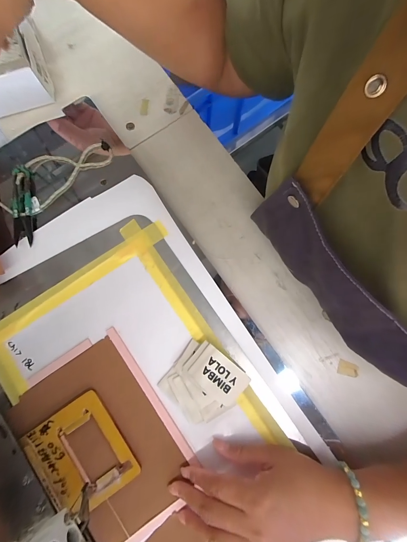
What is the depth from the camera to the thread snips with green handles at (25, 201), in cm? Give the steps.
Edge pixels: (26, 167), (29, 245)
Real span across the line of sight ≈ 10.0 cm
Apparent span = sqrt((29 - 26)^2 + (245 - 167)^2) = 78 px
Focal length ≈ 240 px
Distance from the camera = focal length * real span / apparent span = 240 * 10.0 / 78 = 30.8 cm
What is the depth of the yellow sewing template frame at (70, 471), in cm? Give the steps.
Edge pixels: (54, 413), (107, 499)
Real span across the line of sight ≈ 11.2 cm
Apparent span = sqrt((107 - 54)^2 + (499 - 413)^2) = 101 px
Distance from the camera = focal length * real span / apparent span = 240 * 11.2 / 101 = 26.6 cm
